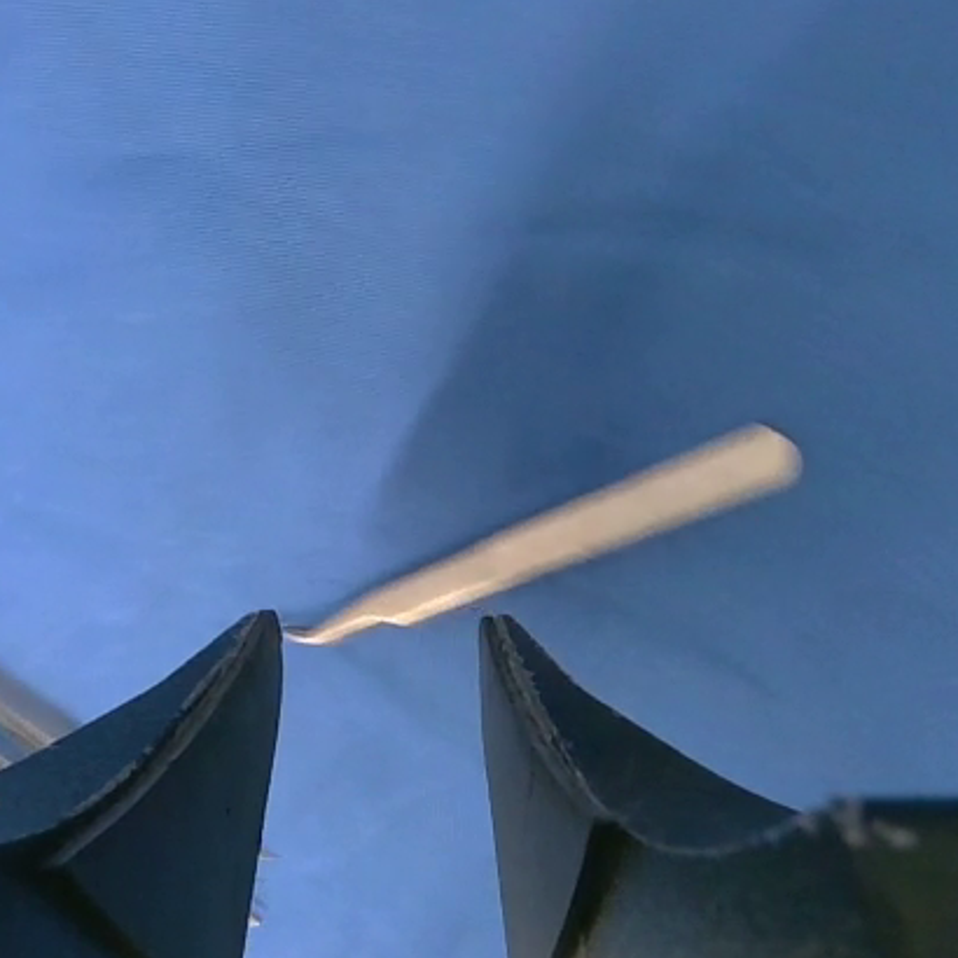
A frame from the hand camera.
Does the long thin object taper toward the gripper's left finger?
Yes, its narrow end is by the left finger.

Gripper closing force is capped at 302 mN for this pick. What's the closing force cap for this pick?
The closing force is capped at 302 mN.

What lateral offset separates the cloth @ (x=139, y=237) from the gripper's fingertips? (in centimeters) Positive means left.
4.8

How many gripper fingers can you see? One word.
Two

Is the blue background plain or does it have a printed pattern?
plain, no print

